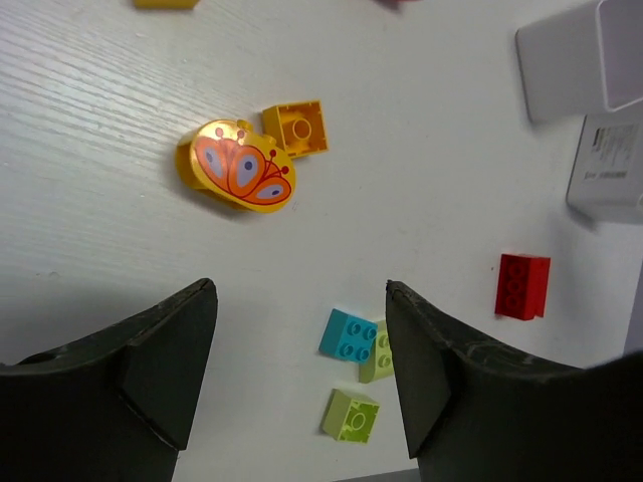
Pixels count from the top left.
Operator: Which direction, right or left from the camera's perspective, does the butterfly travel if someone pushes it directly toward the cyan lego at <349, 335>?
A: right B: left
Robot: A
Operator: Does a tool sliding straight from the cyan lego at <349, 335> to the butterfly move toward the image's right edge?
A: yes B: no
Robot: B
